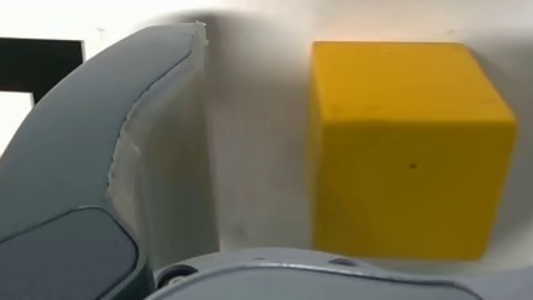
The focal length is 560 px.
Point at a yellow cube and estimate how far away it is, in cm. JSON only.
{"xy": [410, 129], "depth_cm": 11.6}
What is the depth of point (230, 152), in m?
0.17
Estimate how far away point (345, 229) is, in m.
0.13
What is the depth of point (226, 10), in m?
0.15
